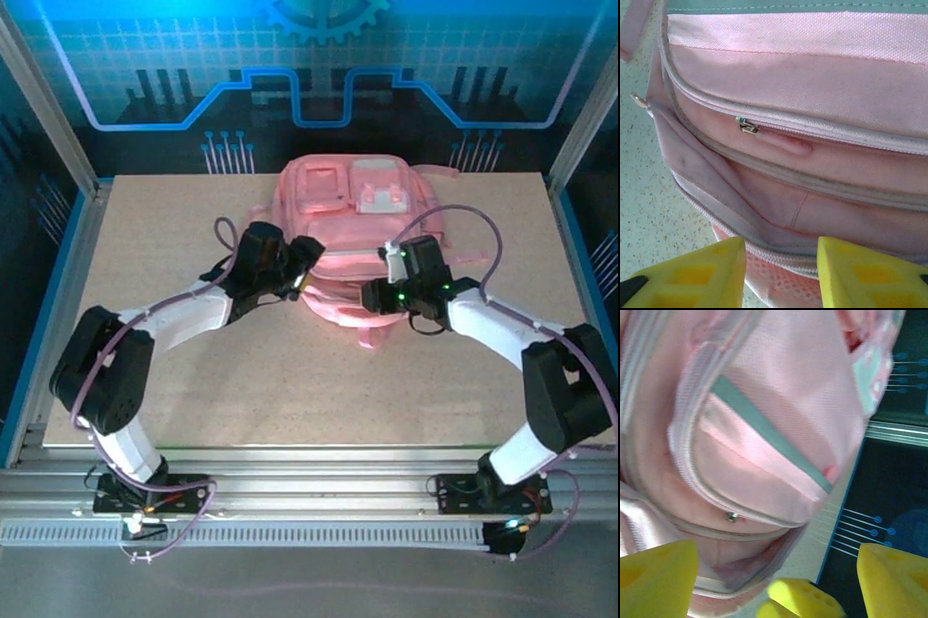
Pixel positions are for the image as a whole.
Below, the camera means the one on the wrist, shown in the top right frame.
Is the distance from the camera to the surface at (856, 80) smaller than the distance from the camera to the surface at (677, 160)?
Answer: Yes.
Nearer to camera: the surface at (919, 139), or the surface at (620, 141)?
Answer: The surface at (919, 139).
Looking at this photo, is the student bag at (828, 77) farther from the camera than the surface at (722, 14)?
Answer: No.
depth of the surface at (661, 88)
A rough figure will do.
Answer: 7 inches.
The surface at (717, 143) closer than 10 inches to the lens?
Answer: Yes.
Roughly how far is the student bag at (828, 77) from the surface at (661, 88) in the actual scene? A rough figure will do.
Answer: 5 inches.
Tell me how far it is between the surface at (856, 80) and the surface at (717, 143). A rough figure will do.
Answer: 4 inches.
